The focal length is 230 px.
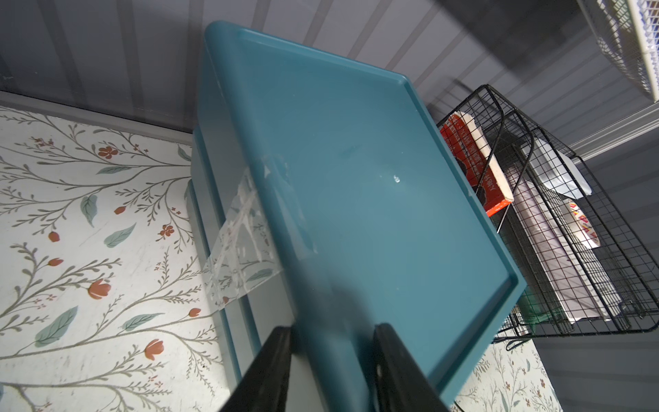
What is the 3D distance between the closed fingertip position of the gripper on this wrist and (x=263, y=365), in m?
0.032

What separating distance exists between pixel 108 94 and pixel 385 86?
12.61 inches

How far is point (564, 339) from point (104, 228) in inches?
35.41

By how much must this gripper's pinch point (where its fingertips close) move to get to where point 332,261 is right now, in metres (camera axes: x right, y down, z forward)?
(0.002, -0.027, 0.008)

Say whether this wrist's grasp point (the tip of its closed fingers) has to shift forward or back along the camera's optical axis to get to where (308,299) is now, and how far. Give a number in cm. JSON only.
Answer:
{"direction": "back", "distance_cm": 1.7}

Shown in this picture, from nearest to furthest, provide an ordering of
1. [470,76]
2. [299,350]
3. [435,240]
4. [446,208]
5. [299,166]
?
[299,350]
[299,166]
[435,240]
[446,208]
[470,76]

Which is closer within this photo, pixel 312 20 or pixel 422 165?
pixel 422 165

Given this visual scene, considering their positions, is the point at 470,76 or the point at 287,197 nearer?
the point at 287,197

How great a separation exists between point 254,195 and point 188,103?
28.2cm

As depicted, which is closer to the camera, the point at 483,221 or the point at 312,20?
the point at 483,221

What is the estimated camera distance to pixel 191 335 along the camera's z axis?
0.232 meters

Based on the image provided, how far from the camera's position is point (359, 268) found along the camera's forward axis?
4.32 inches

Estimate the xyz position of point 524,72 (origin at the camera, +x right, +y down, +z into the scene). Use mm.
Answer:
(297, -189, 349)

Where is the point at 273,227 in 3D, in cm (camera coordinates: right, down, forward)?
(-2.1, 0.8, 8.7)

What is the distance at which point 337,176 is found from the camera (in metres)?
0.128

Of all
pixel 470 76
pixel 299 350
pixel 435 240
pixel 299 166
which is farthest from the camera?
pixel 470 76

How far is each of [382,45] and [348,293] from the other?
11.51 inches

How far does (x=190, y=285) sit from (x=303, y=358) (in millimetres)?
222

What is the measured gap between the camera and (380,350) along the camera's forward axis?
80 mm

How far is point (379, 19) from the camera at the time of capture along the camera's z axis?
0.258 m

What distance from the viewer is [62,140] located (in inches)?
9.54

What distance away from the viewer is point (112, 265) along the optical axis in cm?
22.2

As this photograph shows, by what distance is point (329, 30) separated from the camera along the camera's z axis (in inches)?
10.18

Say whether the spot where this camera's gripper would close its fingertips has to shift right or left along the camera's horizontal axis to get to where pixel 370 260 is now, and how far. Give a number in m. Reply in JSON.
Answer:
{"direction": "right", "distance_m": 0.021}

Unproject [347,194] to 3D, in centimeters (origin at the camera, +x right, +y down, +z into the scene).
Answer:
(1.0, -0.6, 12.7)

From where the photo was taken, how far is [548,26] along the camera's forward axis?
292mm

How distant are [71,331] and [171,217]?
0.385 ft
